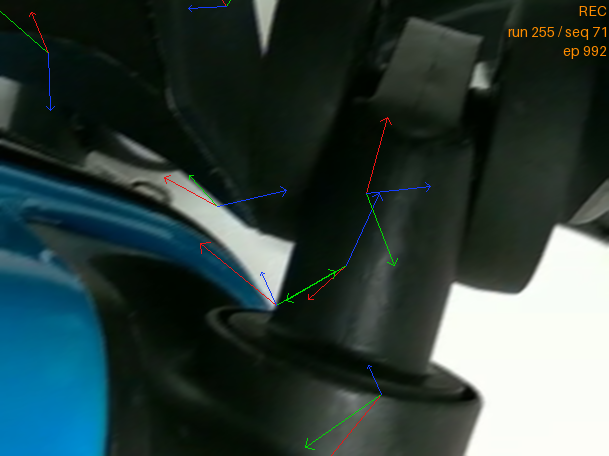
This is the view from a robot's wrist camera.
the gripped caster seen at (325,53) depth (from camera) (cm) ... 11.0
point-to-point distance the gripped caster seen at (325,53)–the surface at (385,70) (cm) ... 1.1
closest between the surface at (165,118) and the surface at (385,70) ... surface at (165,118)
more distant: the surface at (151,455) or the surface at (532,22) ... surface at (532,22)
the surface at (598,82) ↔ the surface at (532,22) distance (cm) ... 3.3
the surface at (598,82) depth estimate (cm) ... 8.1
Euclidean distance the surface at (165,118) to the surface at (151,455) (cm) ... 3.9
